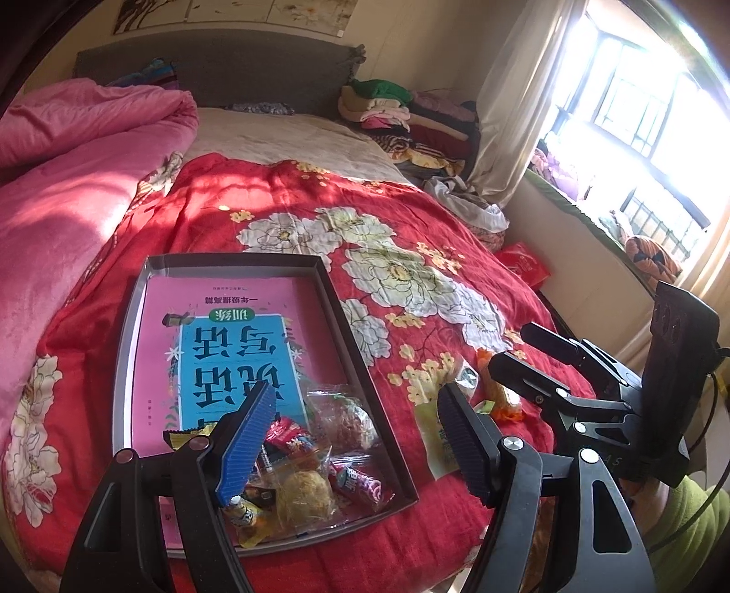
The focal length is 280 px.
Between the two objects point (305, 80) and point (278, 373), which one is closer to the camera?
point (278, 373)

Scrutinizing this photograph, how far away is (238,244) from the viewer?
1.198 feet

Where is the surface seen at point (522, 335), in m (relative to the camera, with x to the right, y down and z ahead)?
(0.137, 0.019, 0.209)

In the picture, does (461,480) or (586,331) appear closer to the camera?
(461,480)

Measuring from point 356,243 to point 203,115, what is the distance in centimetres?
134.7

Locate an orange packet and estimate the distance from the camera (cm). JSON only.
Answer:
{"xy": [502, 397], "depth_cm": 29.7}

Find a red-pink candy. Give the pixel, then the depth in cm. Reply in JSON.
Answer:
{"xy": [360, 483], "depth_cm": 18.5}

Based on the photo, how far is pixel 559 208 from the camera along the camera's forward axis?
132.6 centimetres

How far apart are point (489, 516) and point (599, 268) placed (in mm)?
1624

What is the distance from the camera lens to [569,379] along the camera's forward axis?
1.240 feet

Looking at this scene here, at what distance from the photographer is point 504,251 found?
5.057 feet

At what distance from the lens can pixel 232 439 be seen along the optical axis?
7.6 centimetres

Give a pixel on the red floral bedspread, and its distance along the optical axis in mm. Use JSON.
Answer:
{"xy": [411, 228], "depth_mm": 570}

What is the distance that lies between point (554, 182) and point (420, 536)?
216.1 centimetres

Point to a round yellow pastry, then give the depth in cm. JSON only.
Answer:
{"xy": [304, 494], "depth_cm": 15.7}

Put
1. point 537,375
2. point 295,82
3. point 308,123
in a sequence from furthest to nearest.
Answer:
1. point 295,82
2. point 308,123
3. point 537,375

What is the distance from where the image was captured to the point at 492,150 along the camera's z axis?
151.0 centimetres

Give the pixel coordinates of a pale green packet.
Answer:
(438, 437)

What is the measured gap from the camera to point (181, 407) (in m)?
0.199

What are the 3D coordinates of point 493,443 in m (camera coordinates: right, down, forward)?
(0.044, 0.043, 0.077)

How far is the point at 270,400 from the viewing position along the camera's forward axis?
10.9 centimetres

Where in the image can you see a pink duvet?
[68,182]

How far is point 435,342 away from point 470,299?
12.9 centimetres
